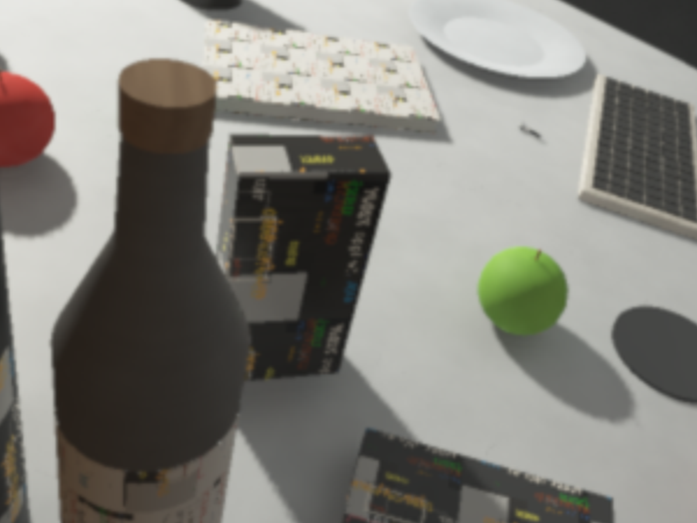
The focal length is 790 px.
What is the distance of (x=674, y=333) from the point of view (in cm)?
66.1

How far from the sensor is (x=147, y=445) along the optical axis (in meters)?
0.30

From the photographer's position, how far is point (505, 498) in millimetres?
488

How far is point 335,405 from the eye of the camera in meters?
0.55

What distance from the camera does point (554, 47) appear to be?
3.478 ft

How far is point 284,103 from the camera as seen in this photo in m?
0.80

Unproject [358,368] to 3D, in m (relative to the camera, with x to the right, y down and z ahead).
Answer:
(0.008, 0.076, 0.575)

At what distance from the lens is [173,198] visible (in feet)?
0.84

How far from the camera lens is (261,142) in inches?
17.74

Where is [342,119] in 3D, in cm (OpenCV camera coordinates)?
(-0.6, -15.0, 81.9)
